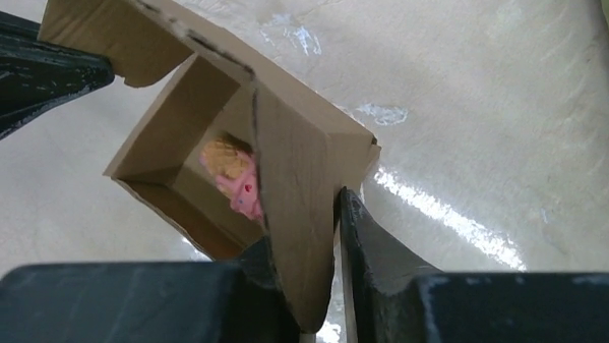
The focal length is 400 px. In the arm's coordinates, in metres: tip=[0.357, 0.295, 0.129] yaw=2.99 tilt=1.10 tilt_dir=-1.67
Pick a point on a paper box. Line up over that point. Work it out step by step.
Paper box: at (234, 99)
Going straight down, the gripper lands at: (349, 214)
Error right in the picture: about -0.070 m
Error up in the picture: about 0.070 m
Picture right, in the arm's axes = (cos(yaw), sin(yaw)) = (cos(2.99), sin(2.99)) = (-0.989, 0.151)
Picture up, in the arm's axes = (-sin(yaw), cos(yaw)) = (-0.151, -0.989)
Move = error right * picture right + error up * picture up = -0.070 * (-0.989, 0.151) + 0.070 * (-0.151, -0.989) = (0.059, -0.080) m
New position = tip + move = (0.357, 0.295) + (0.059, -0.080) = (0.416, 0.215) m
Length of the move = sqrt(0.059^2 + (-0.080)^2) = 0.099 m
Lined up before the move (within 0.02 m)? 0.099 >= 0.02, so no
